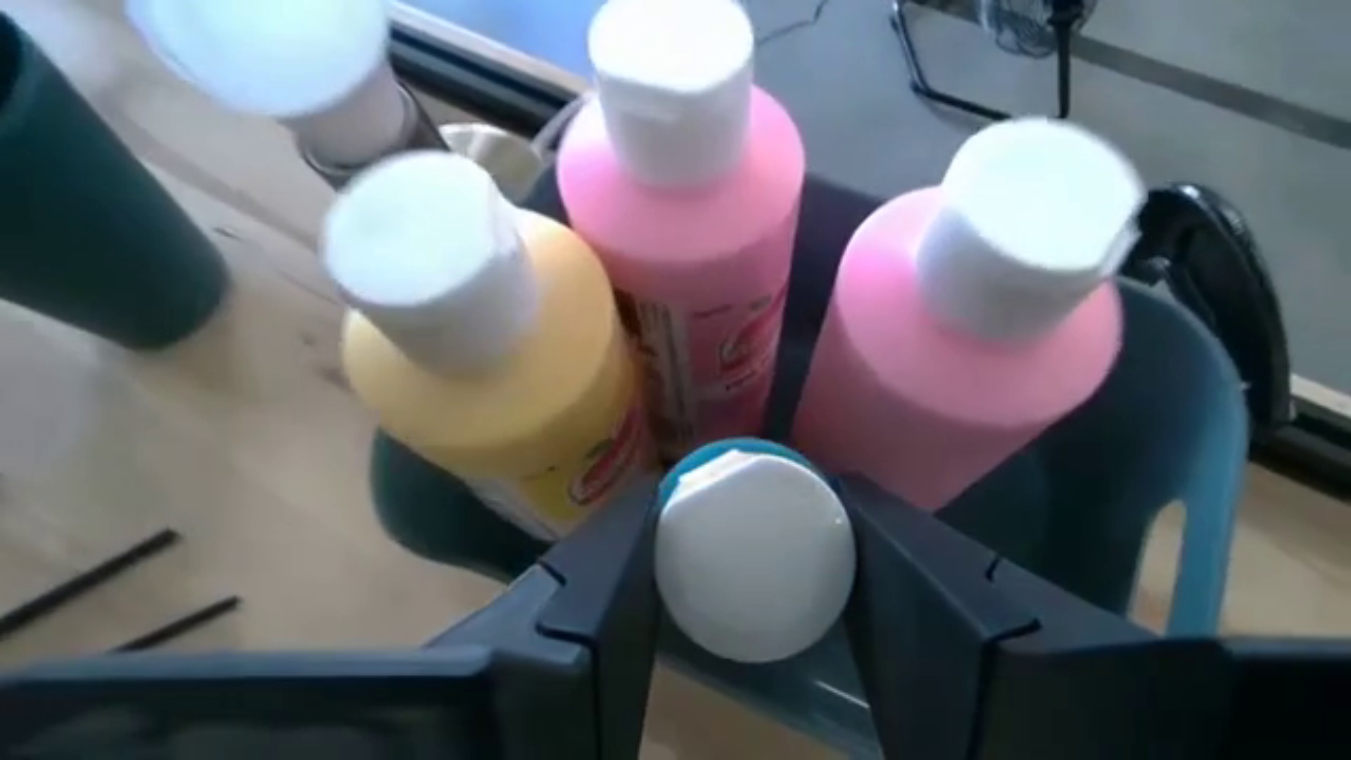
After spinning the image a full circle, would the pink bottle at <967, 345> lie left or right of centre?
right
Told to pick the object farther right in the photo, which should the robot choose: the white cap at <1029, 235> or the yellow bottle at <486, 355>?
the white cap
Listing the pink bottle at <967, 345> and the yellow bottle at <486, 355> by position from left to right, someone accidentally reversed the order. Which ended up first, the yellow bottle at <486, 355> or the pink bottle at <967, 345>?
the pink bottle
